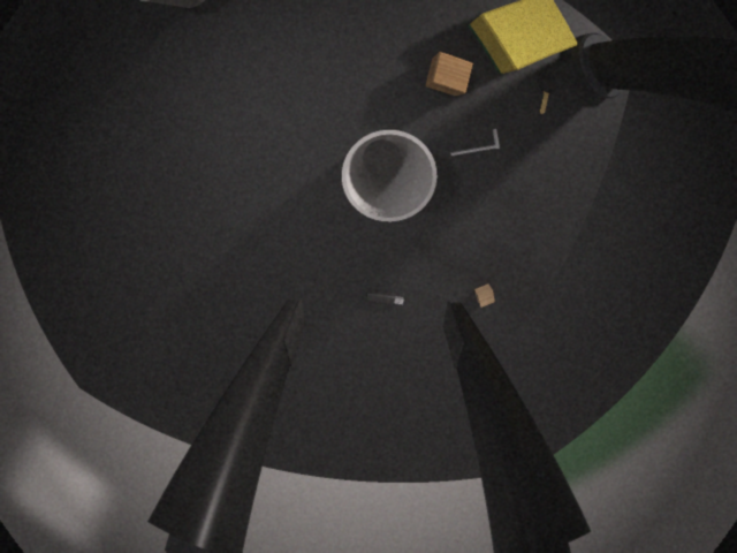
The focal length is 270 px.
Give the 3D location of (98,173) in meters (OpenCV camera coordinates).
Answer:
(-0.418, -0.159, 0.255)

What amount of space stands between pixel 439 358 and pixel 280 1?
21.72 inches

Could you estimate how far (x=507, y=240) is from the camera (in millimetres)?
328

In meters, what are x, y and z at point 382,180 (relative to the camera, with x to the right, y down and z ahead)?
(0.015, -0.100, 0.273)

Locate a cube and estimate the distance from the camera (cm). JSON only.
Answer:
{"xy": [448, 74], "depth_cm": 20.0}

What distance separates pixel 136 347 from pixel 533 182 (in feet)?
2.634

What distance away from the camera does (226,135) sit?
0.255 metres

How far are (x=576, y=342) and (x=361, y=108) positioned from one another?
249.2cm

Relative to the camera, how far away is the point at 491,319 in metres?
0.400

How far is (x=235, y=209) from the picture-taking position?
0.304 meters

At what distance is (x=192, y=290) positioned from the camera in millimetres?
369

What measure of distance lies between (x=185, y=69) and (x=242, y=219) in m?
0.209

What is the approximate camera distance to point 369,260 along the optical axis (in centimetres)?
34.4

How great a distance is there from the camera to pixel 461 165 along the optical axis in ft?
0.916

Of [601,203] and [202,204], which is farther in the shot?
[601,203]

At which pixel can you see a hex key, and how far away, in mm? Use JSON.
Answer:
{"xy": [479, 149], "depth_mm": 264}

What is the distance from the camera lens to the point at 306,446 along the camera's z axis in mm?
648

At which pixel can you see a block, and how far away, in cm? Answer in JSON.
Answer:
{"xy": [484, 295], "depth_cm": 35.4}

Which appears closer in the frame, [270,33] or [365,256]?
[270,33]

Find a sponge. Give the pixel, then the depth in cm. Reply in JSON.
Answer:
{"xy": [522, 33], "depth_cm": 16.2}

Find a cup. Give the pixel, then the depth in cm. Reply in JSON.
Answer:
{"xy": [389, 175], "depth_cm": 28.1}

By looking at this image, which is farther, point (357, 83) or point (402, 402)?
point (402, 402)
